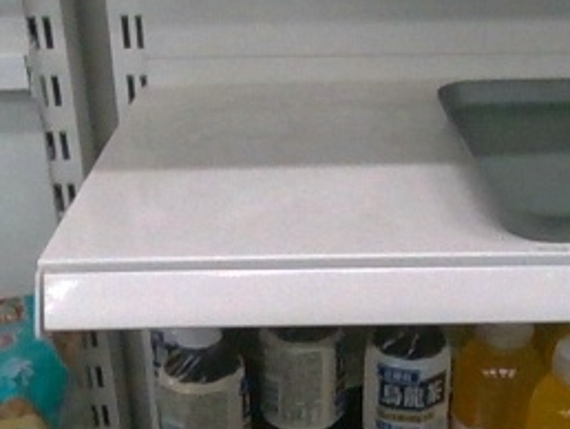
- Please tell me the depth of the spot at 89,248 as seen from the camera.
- roughly 48.2cm
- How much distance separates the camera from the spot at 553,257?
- roughly 45.7cm
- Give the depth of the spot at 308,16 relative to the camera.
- roughly 76.4cm
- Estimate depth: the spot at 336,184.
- roughly 55.9cm
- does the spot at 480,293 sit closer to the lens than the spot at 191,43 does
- yes
